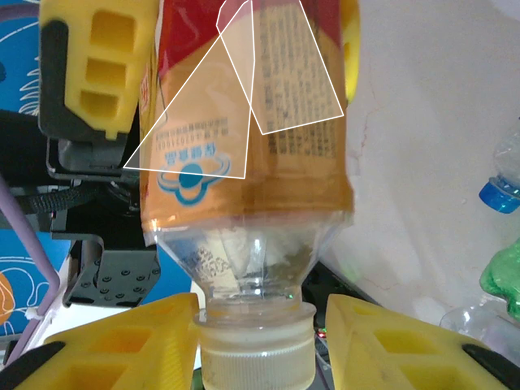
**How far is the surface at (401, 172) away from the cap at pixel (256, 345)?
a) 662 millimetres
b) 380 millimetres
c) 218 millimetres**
b)

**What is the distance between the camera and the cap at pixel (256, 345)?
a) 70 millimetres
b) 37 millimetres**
a)

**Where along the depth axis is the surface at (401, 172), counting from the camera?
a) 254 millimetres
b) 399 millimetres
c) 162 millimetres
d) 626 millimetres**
b)

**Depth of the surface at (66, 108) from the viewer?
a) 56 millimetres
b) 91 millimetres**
b)

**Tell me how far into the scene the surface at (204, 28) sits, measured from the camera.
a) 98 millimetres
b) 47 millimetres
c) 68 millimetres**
c)

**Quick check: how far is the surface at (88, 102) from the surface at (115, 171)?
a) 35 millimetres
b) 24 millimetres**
a)

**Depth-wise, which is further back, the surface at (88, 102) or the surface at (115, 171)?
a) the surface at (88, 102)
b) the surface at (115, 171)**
b)

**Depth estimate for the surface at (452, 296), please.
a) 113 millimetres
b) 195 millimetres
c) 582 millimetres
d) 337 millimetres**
d)

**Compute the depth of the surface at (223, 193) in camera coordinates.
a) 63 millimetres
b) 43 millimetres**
a)

